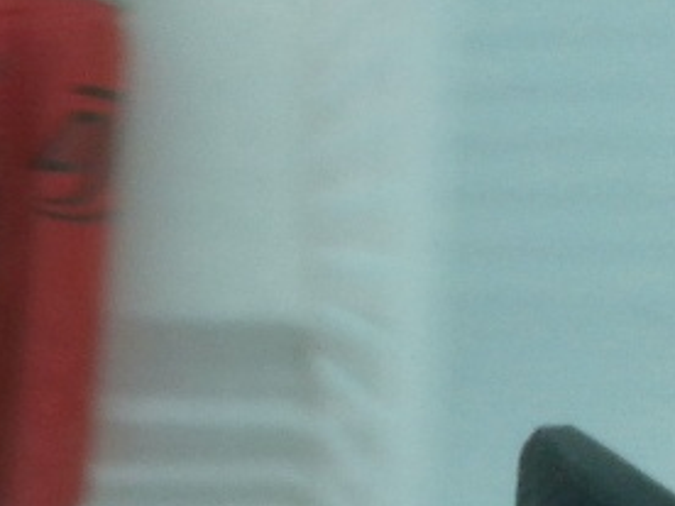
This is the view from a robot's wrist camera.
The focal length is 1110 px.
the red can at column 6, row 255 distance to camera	25.3 cm
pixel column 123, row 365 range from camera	32.0 cm
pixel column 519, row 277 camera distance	34.7 cm
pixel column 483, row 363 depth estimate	34.4 cm
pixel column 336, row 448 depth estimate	33.1 cm
